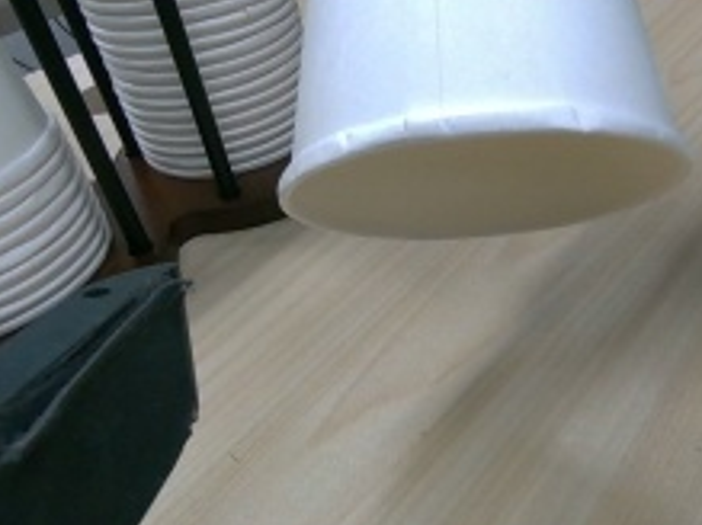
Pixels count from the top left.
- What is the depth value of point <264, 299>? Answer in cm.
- ~23.3 cm
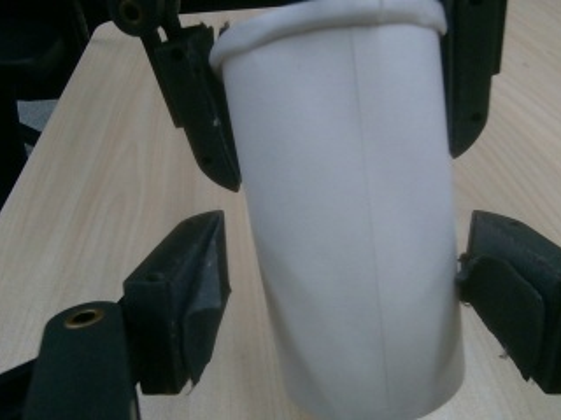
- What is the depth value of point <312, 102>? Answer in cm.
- ~7.0 cm
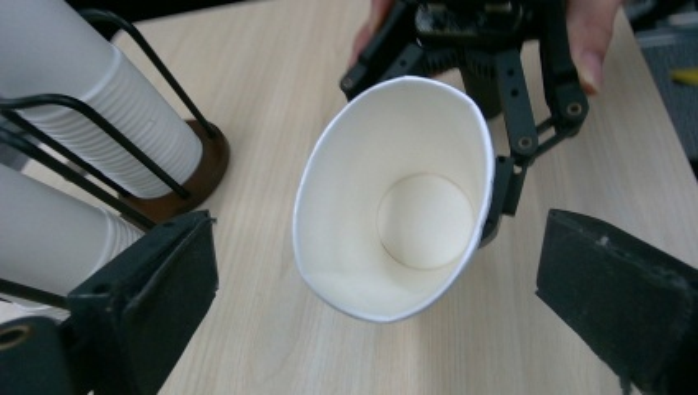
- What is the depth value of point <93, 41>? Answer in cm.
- ~22.0 cm
